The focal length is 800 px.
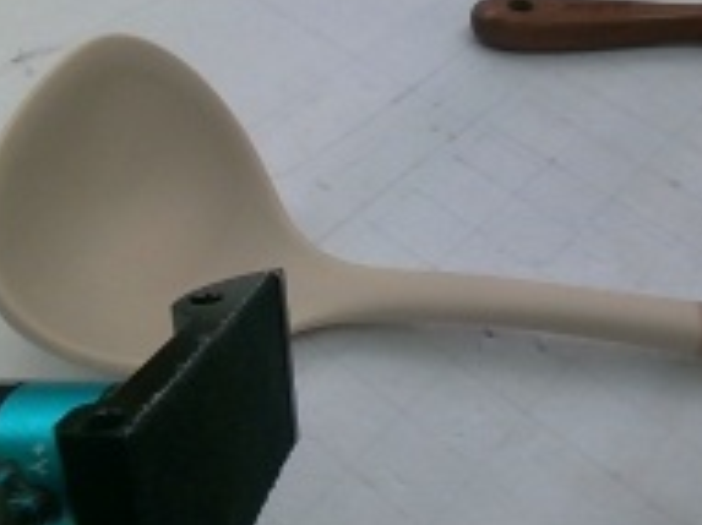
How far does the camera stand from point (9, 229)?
173mm

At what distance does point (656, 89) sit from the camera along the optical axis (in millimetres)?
273

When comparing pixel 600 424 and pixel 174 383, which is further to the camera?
pixel 600 424

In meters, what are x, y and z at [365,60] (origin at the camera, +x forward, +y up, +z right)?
(0.287, 0.071, 0.006)

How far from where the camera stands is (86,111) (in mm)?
200

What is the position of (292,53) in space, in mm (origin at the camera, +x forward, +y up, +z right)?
(290, 73, -19)

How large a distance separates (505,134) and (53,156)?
0.136 metres

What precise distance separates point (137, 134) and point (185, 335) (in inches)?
5.42

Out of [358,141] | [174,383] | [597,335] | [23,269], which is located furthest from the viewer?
[358,141]

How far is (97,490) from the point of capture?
0.071 meters

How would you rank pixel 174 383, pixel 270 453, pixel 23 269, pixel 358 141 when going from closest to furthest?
pixel 174 383 → pixel 270 453 → pixel 23 269 → pixel 358 141

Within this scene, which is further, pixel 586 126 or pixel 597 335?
pixel 586 126

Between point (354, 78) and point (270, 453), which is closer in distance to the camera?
point (270, 453)

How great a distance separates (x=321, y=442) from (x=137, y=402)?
125 millimetres

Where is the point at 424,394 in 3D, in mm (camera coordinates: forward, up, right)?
(201, -33, 19)

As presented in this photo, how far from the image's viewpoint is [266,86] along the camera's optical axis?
279 millimetres

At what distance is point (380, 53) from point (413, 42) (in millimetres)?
14

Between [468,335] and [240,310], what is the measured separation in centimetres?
12.9

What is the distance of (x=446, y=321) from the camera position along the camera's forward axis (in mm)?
207

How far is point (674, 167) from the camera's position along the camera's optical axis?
0.249m

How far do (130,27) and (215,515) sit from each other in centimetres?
25.0

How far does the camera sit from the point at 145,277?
0.208 m

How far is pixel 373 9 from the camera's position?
30.6cm
